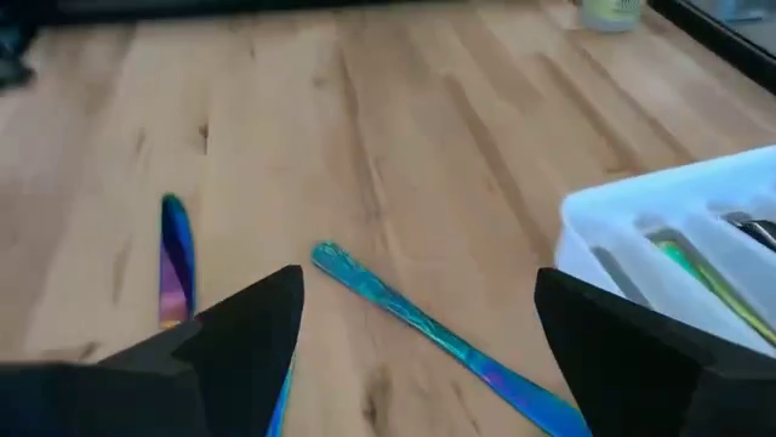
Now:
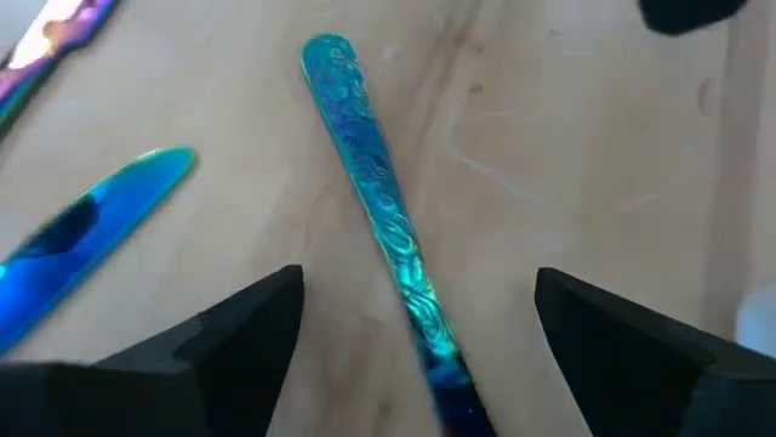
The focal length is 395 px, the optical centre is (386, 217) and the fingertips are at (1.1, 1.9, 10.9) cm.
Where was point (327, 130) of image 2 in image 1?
[351, 285]
